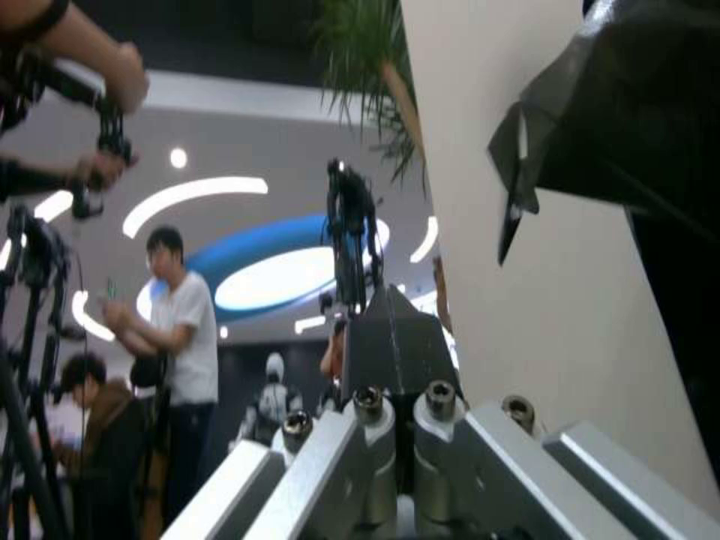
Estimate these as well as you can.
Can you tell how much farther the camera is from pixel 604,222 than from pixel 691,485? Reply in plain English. The difference in camera distance, pixel 604,222 minus pixel 691,485, is 7.0 cm.
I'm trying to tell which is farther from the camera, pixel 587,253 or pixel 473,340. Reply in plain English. Of the pair pixel 587,253 and pixel 473,340, the one farther out is pixel 473,340.
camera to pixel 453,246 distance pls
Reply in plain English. From the lens, pixel 453,246 is about 70.9 cm away.
